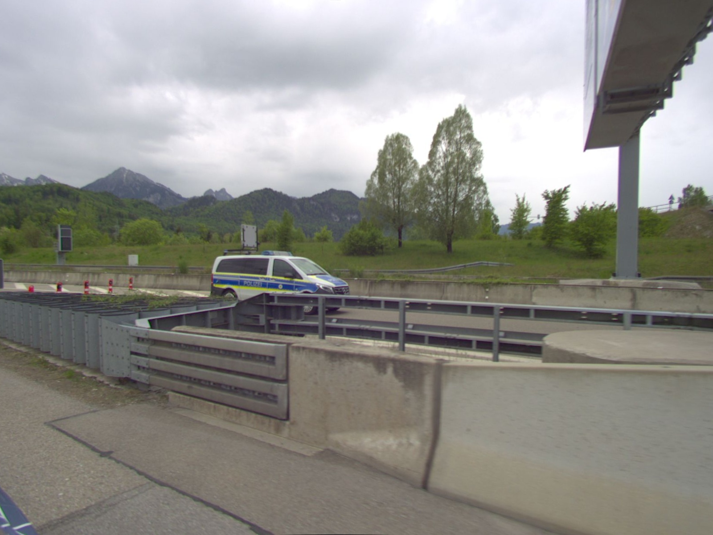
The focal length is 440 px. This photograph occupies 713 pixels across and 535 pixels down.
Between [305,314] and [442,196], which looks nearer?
[305,314]

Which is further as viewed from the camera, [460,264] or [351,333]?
[460,264]

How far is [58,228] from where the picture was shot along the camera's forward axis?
64653mm

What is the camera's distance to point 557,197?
47113 mm

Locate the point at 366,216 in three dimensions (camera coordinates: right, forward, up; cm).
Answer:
(113, 5210, 588)

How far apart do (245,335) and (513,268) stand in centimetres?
3338

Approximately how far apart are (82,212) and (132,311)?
84.2m

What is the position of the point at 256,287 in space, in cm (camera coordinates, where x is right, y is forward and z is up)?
(-388, 1708, -74)

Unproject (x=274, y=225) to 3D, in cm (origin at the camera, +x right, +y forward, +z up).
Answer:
(-1063, 5739, 526)

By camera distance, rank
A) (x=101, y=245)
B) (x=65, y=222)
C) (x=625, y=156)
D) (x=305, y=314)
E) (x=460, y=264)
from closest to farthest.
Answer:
(x=305, y=314)
(x=625, y=156)
(x=460, y=264)
(x=65, y=222)
(x=101, y=245)

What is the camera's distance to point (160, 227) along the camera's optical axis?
78.3 meters

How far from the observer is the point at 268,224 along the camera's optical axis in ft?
185

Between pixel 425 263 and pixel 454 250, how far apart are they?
19.3 ft

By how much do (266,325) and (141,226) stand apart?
78.0 meters

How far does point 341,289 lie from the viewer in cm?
1437

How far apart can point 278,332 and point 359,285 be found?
45.2 feet

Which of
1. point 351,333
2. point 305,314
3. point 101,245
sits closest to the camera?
point 351,333

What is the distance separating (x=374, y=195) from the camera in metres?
54.9

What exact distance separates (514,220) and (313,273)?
48.0 metres

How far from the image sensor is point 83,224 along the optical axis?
77.8m

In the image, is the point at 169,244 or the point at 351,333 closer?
the point at 351,333

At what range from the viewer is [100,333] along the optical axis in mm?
6023

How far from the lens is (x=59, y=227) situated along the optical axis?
216 feet
